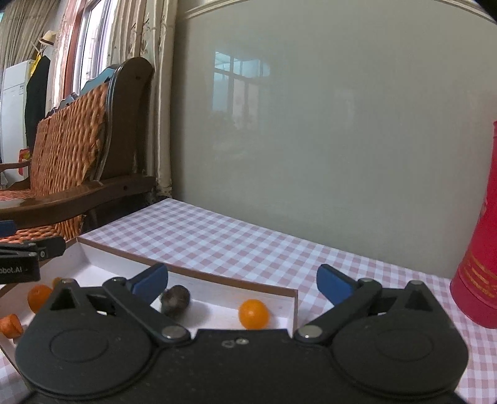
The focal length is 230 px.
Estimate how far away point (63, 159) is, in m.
0.628
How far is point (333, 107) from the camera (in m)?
0.369
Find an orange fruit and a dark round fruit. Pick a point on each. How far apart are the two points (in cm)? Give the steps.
Orange fruit: pixel (253, 313), depth ≈ 21.3 cm
Dark round fruit: pixel (175, 300), depth ≈ 22.2 cm
Gap in the image plane ≈ 8.1 cm
Depth gap = 22.2 − 21.3 = 0.9 cm
Straight-line distance = √(gap in the image plane² + depth gap²) = √(8.1² + 0.9²) = 8.1 cm
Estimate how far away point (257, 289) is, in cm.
23.6
